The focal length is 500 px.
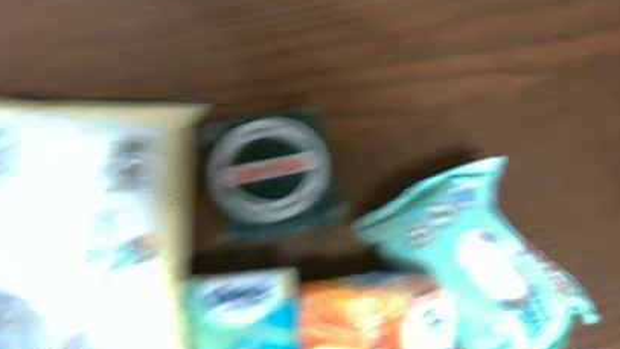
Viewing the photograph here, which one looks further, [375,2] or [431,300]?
[375,2]

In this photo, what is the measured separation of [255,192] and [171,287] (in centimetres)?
6.1

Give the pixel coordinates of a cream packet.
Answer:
(41, 268)

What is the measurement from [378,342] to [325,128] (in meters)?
0.125

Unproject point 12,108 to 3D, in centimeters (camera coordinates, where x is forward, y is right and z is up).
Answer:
(23.9, -14.2, 3.1)

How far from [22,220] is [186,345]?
93mm

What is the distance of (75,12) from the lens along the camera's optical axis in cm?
30.3

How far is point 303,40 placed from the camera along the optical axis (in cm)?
30.6

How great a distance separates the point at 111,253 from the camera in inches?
9.00

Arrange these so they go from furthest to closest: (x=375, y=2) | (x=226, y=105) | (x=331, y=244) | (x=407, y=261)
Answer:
(x=375, y=2)
(x=226, y=105)
(x=331, y=244)
(x=407, y=261)

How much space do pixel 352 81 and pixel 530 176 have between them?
0.392 ft

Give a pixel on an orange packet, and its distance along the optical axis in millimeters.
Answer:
[375, 336], 226 millimeters

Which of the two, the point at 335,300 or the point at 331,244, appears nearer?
the point at 335,300

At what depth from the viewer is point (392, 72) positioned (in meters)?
0.303

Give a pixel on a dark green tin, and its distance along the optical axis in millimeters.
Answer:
(271,179), 255 millimeters

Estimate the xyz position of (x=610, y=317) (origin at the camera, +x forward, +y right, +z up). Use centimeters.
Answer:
(26.8, 16.9, -8.0)

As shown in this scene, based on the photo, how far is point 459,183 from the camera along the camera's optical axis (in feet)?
0.828

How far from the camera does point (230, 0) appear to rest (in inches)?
12.25

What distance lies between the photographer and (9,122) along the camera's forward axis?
0.768ft

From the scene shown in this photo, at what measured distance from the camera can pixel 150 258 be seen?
0.233m
